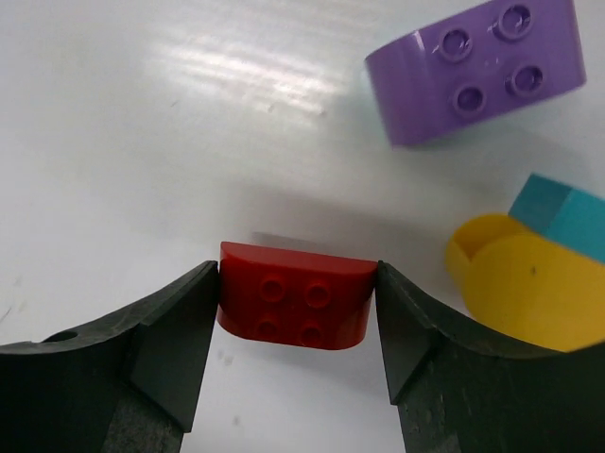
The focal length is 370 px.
Query: What's the z-distance of pixel column 340, row 84 from the camera in cm? Tell me briefly.
Result: Estimated at 14.7 centimeters.
Query: Tell me the distance from the viewpoint to pixel column 474, row 146. Answer in cm. Tell me briefly.
Result: Looks like 14.7 centimeters.
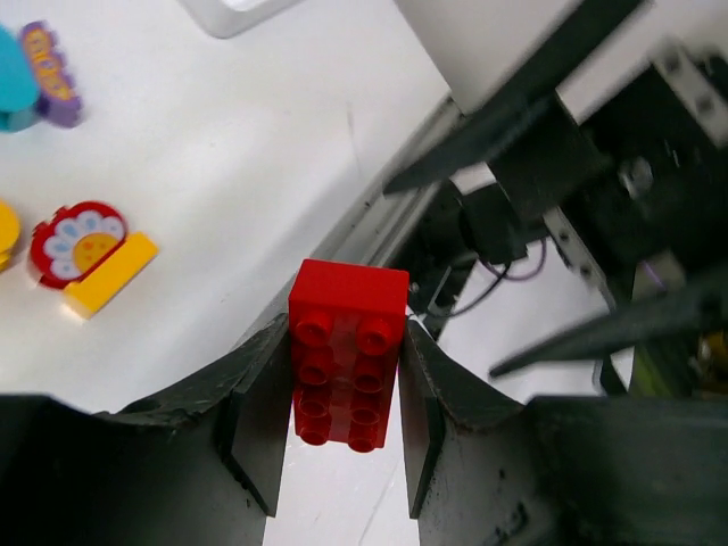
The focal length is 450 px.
Query: What's the z-distance of pixel column 536, row 191 from the camera in cm? Tell me briefly.
Result: Estimated at 22.7 centimeters.
Query: Tell me the distance from the viewpoint to pixel column 303, row 67. Answer in cm. Tell me briefly.
Result: Looks like 49.4 centimeters.
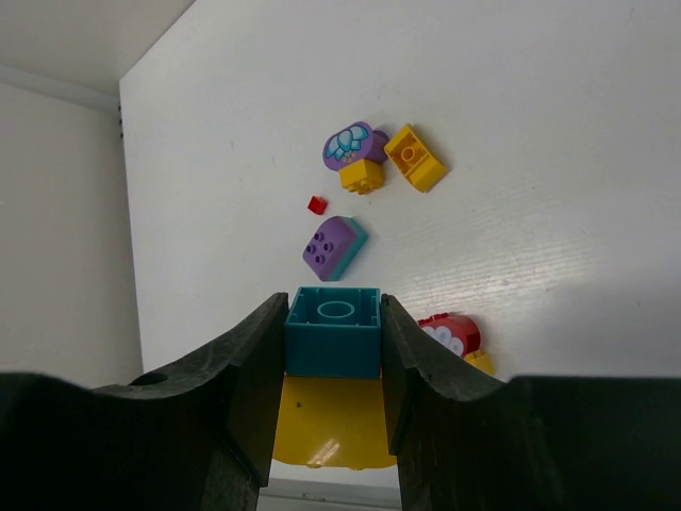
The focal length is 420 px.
Query: What's the z-distance of pixel column 551, row 95 from the camera in cm? Tell me briefly.
Result: Estimated at 33.0 centimeters.
Query: Tell me the distance from the viewpoint to pixel column 603, row 219. Answer in cm. Tell me briefly.
Result: Looks like 30.5 centimeters.
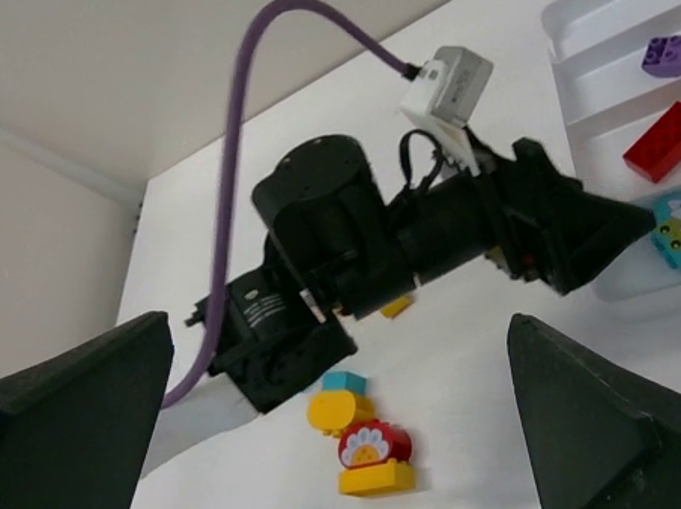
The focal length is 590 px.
Query: What's the z-distance of pixel column 642, row 140 from the camera in cm? Tell me briefly.
Result: Estimated at 48.5 centimeters.
Query: Tell me the distance from the viewpoint to pixel column 140, row 260. Answer in cm. Tell me briefly.
Result: Looks like 102.4 centimeters.
